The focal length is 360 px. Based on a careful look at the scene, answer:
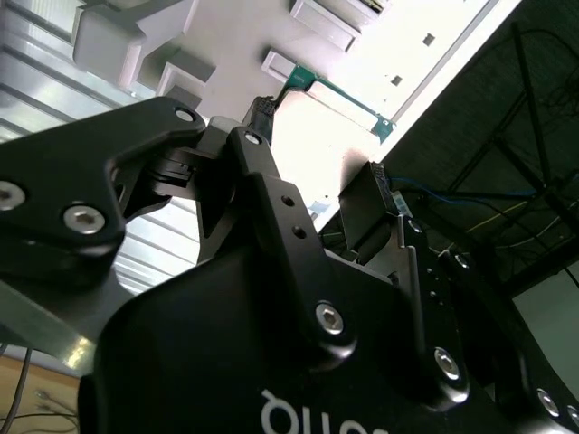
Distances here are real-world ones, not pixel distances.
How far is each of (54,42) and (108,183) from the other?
0.33m

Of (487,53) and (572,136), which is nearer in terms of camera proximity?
(487,53)

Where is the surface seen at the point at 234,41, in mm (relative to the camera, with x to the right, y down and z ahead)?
(-44, -146, 297)

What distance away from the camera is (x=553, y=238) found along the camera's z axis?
144.8cm

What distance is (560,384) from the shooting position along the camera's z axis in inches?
3.77

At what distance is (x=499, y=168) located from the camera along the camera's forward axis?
1.27 m

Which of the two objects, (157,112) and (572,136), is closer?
(157,112)

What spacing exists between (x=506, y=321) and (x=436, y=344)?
0.04 metres

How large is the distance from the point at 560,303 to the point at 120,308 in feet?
4.50

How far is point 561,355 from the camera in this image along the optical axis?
1.07 metres

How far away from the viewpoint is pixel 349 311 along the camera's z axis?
0.07 m

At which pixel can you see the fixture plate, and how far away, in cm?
[227,37], 29.6 cm

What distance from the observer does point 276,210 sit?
0.09 m

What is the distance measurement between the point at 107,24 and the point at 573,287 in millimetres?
1339

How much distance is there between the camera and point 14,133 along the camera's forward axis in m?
0.37

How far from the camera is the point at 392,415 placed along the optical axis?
0.07m

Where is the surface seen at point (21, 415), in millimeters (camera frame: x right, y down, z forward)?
(-765, 575, 1020)

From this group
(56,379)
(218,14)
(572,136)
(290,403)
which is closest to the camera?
(290,403)
